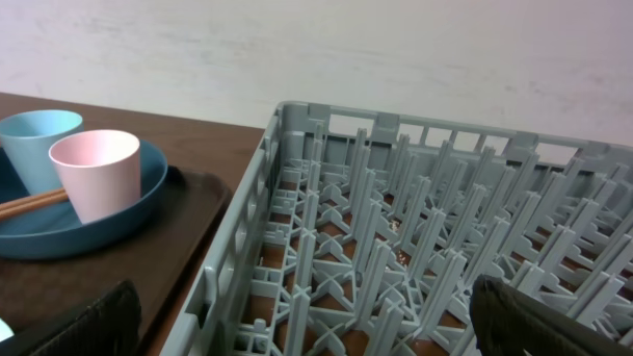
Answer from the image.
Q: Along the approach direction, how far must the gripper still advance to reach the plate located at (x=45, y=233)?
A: 15.2 centimetres
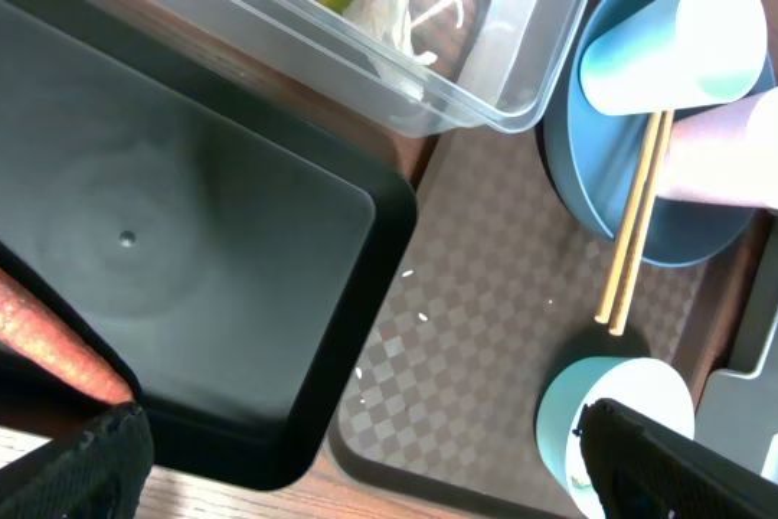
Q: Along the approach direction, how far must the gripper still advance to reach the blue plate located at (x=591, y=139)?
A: 28.1 centimetres
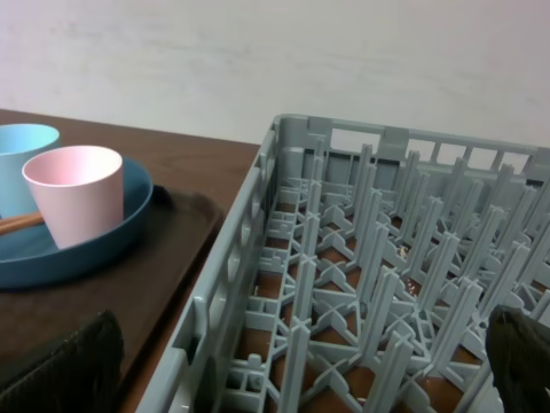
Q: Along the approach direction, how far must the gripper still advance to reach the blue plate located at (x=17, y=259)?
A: 15.3 centimetres
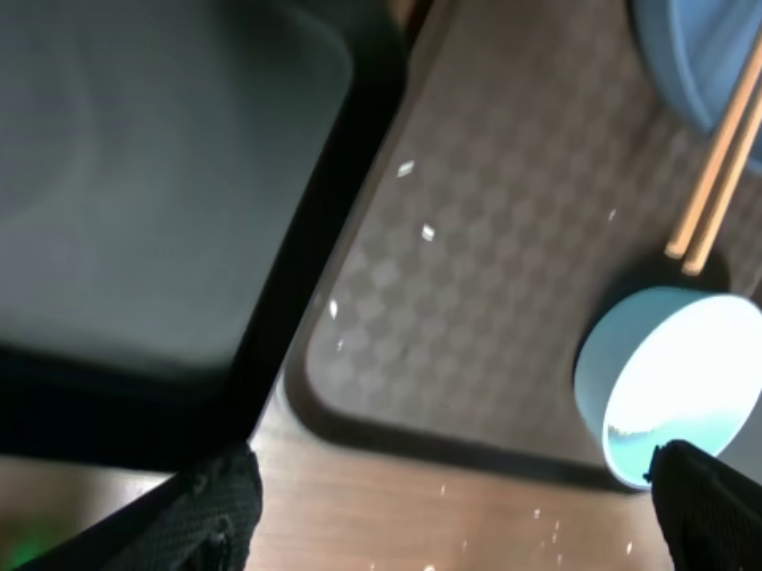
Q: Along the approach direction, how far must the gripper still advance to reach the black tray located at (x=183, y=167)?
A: 12.2 centimetres
